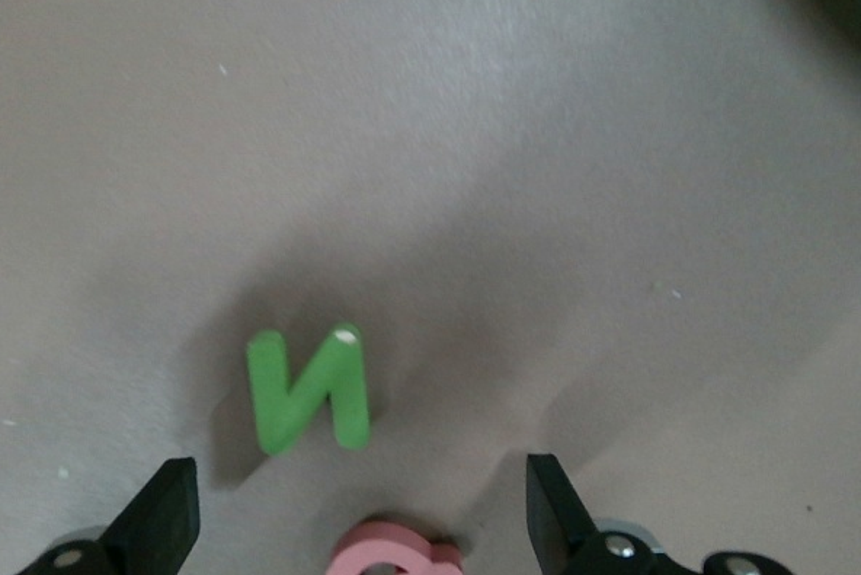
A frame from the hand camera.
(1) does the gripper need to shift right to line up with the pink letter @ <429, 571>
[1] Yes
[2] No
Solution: 1
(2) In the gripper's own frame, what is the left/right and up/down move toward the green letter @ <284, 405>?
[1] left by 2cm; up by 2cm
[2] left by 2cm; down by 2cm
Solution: 1
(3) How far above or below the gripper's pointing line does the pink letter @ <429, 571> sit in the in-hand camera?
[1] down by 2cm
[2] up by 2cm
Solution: 1
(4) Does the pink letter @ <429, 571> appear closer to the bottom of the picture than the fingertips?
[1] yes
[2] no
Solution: 1
